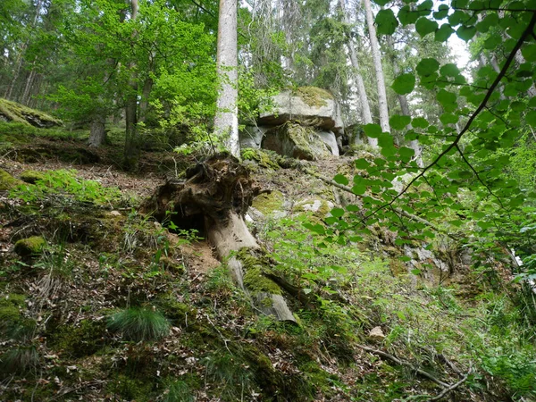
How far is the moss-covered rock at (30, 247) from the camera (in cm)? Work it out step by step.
Edges: (14, 247), (46, 244)
Real size ~ 28.9 cm
Size in the image = sqrt((46 - 14)**2 + (247 - 244)**2) = 32 px
Focal length ~ 310 px
Distance = focal length * real size / size in the image = 310 * 28.9 / 32 = 280.0 cm
